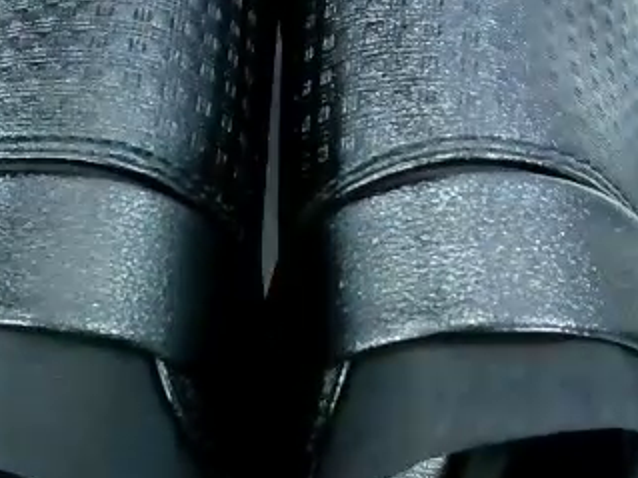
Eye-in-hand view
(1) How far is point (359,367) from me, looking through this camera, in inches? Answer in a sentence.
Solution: Seen from the camera, point (359,367) lies at a depth of 3.7 inches.
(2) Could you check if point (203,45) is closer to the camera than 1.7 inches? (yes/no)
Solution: no
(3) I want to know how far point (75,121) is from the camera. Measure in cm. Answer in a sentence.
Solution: In camera coordinates, point (75,121) has a depth of 9.9 centimetres.
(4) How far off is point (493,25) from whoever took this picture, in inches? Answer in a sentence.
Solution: From the lens, point (493,25) is about 4.2 inches away.
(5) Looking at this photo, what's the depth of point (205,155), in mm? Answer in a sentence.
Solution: In camera coordinates, point (205,155) has a depth of 107 millimetres.
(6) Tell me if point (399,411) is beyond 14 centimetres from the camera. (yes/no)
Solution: no
